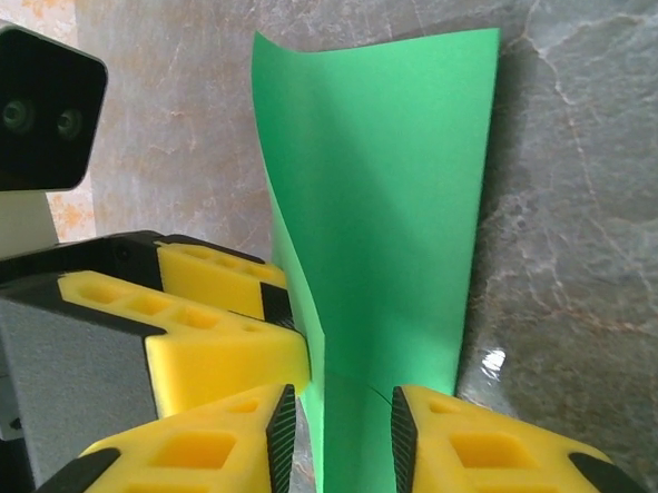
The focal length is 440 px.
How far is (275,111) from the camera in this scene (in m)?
0.139

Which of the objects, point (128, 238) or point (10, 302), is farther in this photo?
point (128, 238)

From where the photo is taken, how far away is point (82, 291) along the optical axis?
106 millimetres

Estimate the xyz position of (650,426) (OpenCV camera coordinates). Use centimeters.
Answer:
(5.4, 3.0, 7.0)

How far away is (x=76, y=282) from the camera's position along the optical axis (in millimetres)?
109

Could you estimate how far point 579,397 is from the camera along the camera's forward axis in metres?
0.080

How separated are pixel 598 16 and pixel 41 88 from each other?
0.135 meters

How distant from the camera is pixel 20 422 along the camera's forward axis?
0.103 metres

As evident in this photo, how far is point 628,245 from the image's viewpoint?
70mm

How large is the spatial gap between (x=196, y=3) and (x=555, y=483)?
231mm

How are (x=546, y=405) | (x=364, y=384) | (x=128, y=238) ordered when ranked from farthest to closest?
(x=128, y=238) > (x=364, y=384) > (x=546, y=405)

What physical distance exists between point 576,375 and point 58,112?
151 millimetres

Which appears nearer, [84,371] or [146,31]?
[84,371]

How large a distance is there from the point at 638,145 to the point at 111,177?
1.503ft

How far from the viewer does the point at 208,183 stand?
222 mm

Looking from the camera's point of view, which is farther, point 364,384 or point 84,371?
point 364,384

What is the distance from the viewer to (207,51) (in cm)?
20.3

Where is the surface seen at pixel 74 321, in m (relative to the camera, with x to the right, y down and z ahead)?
(-0.053, 0.015, 0.092)

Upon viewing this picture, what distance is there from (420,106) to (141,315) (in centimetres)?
7.9

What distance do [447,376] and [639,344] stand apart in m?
0.044

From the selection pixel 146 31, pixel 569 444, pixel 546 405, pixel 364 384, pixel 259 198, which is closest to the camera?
pixel 569 444

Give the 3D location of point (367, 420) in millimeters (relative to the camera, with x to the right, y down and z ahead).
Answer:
(11, 50, 127)

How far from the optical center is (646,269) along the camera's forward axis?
0.224 ft
